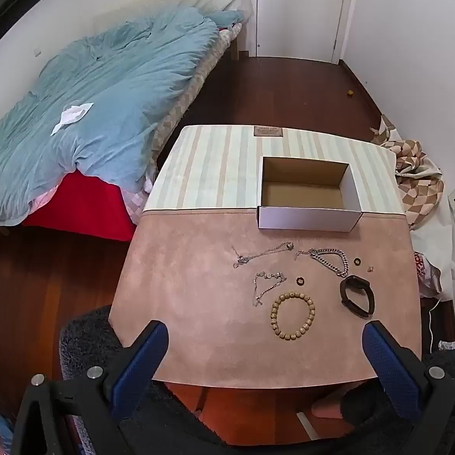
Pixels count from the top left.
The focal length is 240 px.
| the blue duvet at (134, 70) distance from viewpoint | 53.9 cm. |
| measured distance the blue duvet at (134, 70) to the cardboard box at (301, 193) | 72.9 cm. |
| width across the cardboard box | 19.9 cm. |
